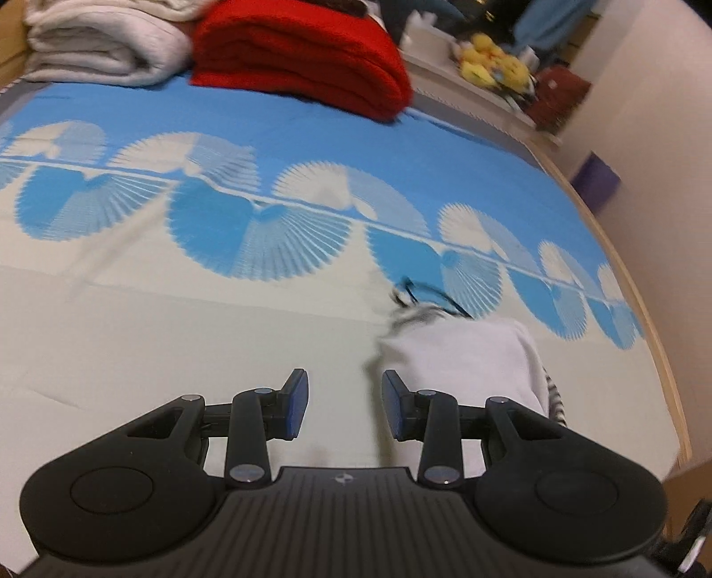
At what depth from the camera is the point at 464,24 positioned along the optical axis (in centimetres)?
148.0

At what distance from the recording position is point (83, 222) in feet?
1.11

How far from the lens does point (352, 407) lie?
1.094ft

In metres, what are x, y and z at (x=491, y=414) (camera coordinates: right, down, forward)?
(0.041, 0.034, 0.084)

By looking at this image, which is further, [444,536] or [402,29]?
[402,29]

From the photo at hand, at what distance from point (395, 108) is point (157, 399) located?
0.84m

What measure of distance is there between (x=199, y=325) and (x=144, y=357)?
0.07 m

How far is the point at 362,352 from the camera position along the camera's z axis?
15.03 inches

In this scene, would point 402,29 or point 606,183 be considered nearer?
point 402,29

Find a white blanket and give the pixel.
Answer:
[98, 49]

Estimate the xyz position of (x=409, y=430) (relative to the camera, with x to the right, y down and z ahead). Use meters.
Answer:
(0.019, 0.042, 0.097)

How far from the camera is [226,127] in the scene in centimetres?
56.4

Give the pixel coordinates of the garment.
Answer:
[467,356]

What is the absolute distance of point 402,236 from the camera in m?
0.54

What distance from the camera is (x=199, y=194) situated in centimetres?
43.4

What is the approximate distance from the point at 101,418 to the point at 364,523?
312mm

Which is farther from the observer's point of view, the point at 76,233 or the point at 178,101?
the point at 178,101

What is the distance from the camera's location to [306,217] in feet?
1.59

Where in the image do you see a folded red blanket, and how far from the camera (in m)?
(303, 49), 0.601 m

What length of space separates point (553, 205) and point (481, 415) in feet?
3.79
